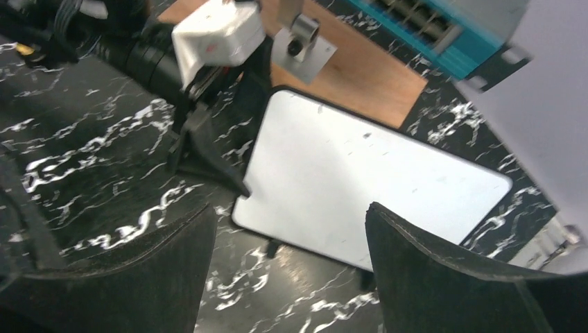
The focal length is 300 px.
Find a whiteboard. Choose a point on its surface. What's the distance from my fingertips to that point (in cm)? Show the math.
Where the fingertips would meet: at (278, 205), depth ≈ 14.9 cm
Whiteboard: at (333, 163), depth ≈ 34.7 cm
Forward = object depth - fingertip depth = 34.7 - 14.9 = 19.8 cm
Right of the fingertips ≈ 5.3 cm
Down from the fingertips ≈ -2.5 cm
Straight-line distance = √(forward² + right² + down²) = √(19.8² + 5.3² + (-2.5)²) = 20.6 cm
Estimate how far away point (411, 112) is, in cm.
54.9
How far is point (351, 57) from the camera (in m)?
0.544
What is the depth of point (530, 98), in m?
0.498
